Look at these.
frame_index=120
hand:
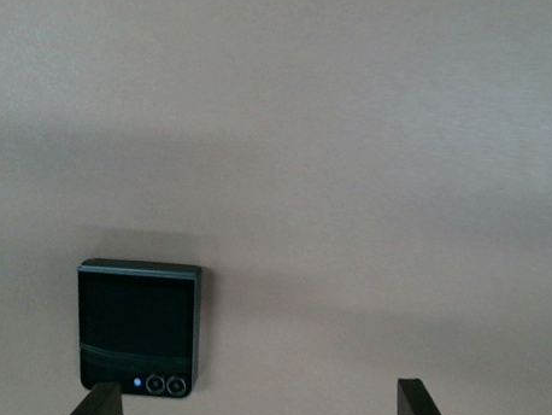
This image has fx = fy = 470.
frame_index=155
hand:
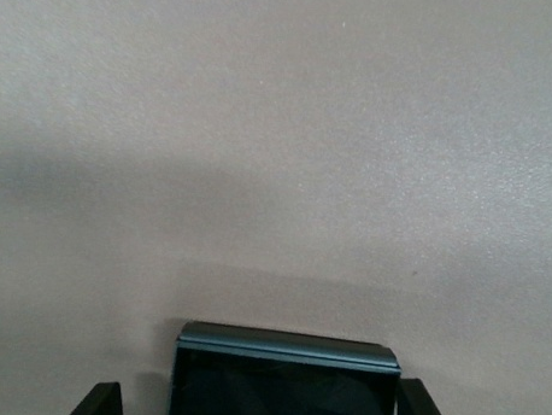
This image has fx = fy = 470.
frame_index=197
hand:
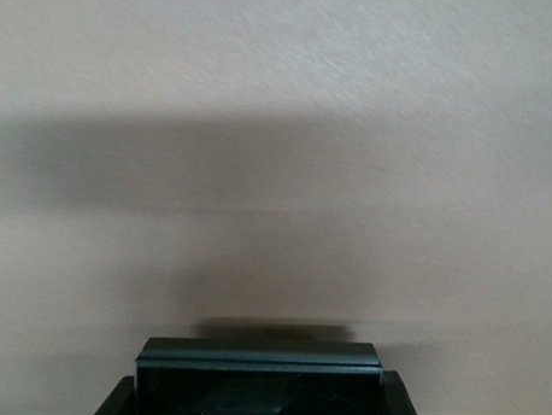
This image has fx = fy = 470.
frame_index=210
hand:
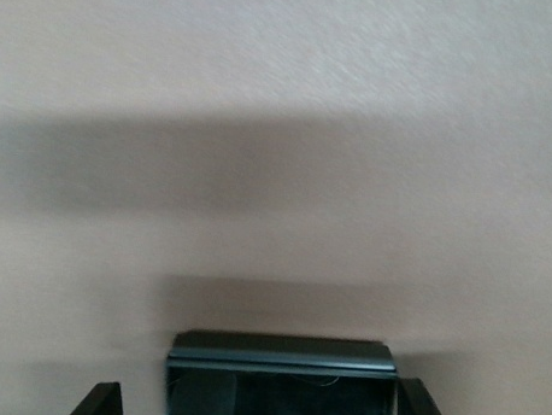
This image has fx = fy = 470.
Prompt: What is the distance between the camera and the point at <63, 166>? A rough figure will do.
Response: roughly 14 cm

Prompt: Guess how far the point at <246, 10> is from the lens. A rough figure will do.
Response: roughly 13 cm

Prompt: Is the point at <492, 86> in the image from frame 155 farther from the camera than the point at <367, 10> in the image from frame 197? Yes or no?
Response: yes

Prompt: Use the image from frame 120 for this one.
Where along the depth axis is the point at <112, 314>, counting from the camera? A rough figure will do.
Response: roughly 28 cm

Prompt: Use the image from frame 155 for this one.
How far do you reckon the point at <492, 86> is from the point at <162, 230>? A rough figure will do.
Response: roughly 12 cm

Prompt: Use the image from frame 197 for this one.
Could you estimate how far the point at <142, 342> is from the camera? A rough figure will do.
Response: roughly 15 cm

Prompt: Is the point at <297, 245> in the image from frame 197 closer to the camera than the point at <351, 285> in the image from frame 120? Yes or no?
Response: yes

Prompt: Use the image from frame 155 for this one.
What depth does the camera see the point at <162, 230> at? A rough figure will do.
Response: roughly 15 cm

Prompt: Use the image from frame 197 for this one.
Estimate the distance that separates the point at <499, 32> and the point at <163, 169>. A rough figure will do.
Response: roughly 11 cm

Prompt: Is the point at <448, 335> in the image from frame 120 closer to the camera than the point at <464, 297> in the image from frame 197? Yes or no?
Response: no

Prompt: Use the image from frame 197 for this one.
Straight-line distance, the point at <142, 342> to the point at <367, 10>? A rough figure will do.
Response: roughly 12 cm

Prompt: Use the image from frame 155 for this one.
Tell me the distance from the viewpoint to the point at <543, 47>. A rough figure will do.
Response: roughly 15 cm

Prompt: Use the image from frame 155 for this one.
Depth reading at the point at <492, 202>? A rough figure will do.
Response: roughly 15 cm

